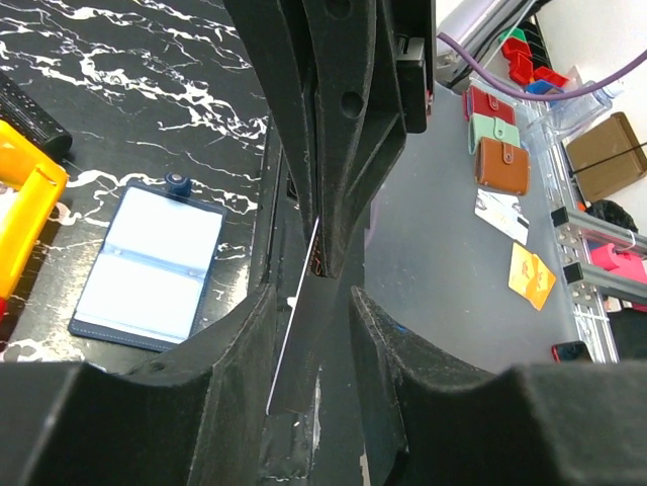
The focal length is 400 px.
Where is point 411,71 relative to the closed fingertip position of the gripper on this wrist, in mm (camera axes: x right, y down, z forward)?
(41, -89, 10)

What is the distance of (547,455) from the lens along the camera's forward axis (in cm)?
3.0

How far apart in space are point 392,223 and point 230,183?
0.221 m

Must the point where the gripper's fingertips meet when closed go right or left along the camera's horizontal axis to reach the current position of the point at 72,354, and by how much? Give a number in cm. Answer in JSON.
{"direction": "left", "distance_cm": 20.1}

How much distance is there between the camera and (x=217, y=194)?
1.444ft

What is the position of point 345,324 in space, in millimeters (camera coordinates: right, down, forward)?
(33, 87, 443)

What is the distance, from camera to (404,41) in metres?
0.157

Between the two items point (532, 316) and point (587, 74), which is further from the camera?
point (587, 74)

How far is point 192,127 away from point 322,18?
14.82 inches

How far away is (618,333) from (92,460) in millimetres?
880

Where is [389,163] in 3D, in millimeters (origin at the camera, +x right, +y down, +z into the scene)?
(36, -40, 193)

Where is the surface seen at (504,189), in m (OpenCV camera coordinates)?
(0.316, -0.094, 0.659)

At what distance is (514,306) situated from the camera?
574mm

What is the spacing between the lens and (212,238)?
0.408 meters

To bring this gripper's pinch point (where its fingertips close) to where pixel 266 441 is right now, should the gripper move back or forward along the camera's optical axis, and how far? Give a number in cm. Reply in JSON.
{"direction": "forward", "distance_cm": 21.6}

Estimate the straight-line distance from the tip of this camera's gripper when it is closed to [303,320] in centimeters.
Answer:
3.3

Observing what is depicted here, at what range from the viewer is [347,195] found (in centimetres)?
17.2

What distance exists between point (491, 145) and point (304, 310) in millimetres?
592

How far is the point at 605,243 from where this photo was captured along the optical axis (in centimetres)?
73.3

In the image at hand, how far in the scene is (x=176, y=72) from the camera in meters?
0.482

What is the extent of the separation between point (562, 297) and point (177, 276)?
23.24 inches

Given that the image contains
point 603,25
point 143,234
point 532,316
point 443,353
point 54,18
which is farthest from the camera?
point 603,25

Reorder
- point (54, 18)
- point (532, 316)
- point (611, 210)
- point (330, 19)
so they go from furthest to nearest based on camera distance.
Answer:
point (611, 210)
point (532, 316)
point (54, 18)
point (330, 19)

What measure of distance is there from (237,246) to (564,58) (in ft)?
9.923

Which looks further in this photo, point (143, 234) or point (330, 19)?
point (143, 234)

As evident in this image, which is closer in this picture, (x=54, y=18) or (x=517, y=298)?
(x=54, y=18)

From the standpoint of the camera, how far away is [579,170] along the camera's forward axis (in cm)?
233.6
